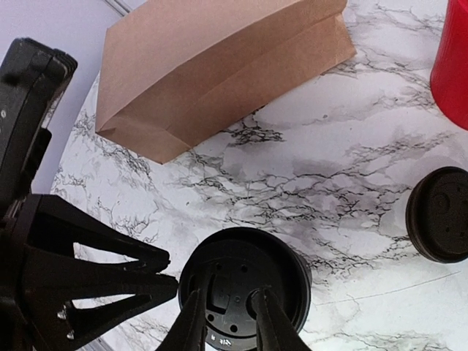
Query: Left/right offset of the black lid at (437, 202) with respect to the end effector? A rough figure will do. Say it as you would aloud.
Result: Right eighteen centimetres
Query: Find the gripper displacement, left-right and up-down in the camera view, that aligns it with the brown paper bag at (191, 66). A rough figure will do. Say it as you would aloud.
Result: Left four centimetres / up eight centimetres
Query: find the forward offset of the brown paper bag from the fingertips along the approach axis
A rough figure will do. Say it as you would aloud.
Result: Nineteen centimetres
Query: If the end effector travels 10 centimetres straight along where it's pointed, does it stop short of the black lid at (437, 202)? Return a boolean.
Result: False
